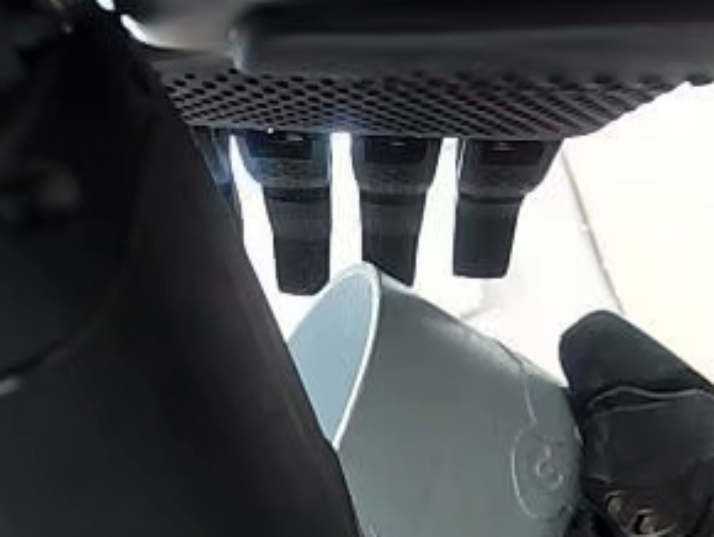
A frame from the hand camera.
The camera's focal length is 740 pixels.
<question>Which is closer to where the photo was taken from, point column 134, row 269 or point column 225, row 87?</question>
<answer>It looks like point column 134, row 269 is nearer.</answer>
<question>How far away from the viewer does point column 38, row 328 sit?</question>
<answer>About 2.0 in from the camera.</answer>
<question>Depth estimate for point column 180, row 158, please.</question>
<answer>It's roughly 2.4 in from the lens.</answer>
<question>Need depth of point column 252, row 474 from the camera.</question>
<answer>Point column 252, row 474 sits about 2.6 in away.</answer>
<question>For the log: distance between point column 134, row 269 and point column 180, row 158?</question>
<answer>Looks like 0.4 in.</answer>
